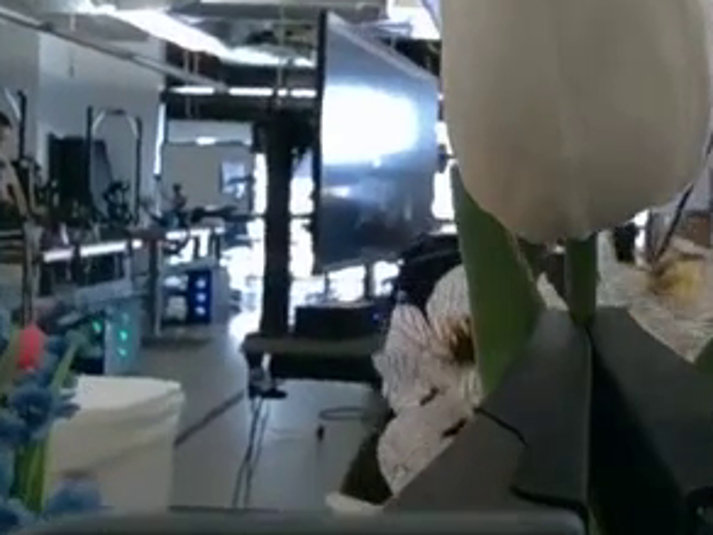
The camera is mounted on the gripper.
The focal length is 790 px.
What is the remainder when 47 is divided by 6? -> The remainder is 5.
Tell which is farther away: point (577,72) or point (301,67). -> Point (301,67).
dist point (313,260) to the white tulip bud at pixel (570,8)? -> ~120 centimeters.
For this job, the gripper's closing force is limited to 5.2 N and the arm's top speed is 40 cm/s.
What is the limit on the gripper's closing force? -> 5.2 N
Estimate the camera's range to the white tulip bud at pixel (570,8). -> ~9 centimeters.
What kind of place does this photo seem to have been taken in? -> It looks like an indoor workshop or lab with equipment and overhead lights.
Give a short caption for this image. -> Flowers up close in a busy workshop
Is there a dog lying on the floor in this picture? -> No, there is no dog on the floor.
